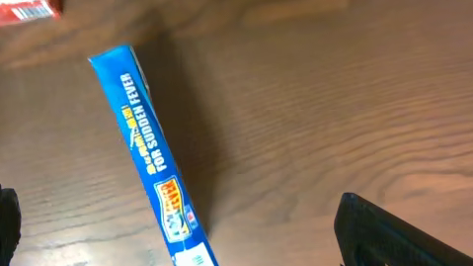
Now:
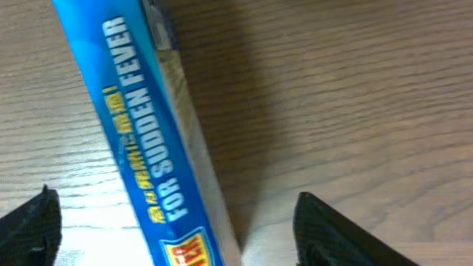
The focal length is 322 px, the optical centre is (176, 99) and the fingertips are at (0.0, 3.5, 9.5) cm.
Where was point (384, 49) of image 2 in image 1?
[274, 92]
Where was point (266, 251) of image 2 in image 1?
[223, 238]
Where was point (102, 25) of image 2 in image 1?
[120, 76]
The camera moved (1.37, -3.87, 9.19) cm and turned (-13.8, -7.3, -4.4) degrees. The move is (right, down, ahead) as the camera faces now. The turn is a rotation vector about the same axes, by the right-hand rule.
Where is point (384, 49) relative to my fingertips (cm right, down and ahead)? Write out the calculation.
Match in image 1: (274, 92)
Lens distortion: small
With the camera's turn undone = (274, 92) rotated by (13.8, 7.3, 4.4) degrees = (329, 20)
Shift in x = 329 − 384 = -55 px
Pixels from centre = 329 − 176 = 153 px
Depth = (focal length × move right − pixels from centre × move ahead) / shift = (322 × 1.37 − 153 × 9.19) / (-55) = (441.14 − 1406.07) / (-55) = -964.93 / (-55) = 17.5 cm
Right of the camera = (x − centre x) × depth / focal length = (384 − 176) × 17.5 / 322 = 11.3 cm
Down from the camera = (y − centre y) × depth / focal length = (49 − 99) × 17.5 / 322 = -2.7 cm
From the fingertips = (right, down, depth) − fingertips = (11.3, -2.7, 17.5) − (0.0, 3.5, 9.5) = (11.3, -6.2, 8.0) cm
If I closed now, would that point be between the fingertips? no
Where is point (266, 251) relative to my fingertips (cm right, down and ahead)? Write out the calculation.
Match in image 1: (223, 238)
Lens distortion: small
With the camera's turn undone = (223, 238) rotated by (13.8, 7.3, 4.4) degrees = (254, 160)
Shift in y = 160 − 251 = -91 px
Pixels from centre = 160 − 99 = 61 px
Depth = (focal length × move down − pixels from centre × move ahead) / shift = (322 × (-3.87) − 61 × 9.19) / (-91) = (-1246.14 − 560.59) / (-91) = -1806.73 / (-91) = 19.9 cm
Right of the camera = (x − centre x) × depth / focal length = (266 − 176) × 19.9 / 322 = 5.6 cm
Down from the camera = (y − centre y) × depth / focal length = (251 − 99) × 19.9 / 322 = 9.4 cm
From the fingertips = (right, down, depth) − fingertips = (5.6, 9.4, 19.9) − (0.0, 3.5, 9.5) = (5.6, 5.9, 10.4) cm
If I closed now, would that point be between the fingertips? no
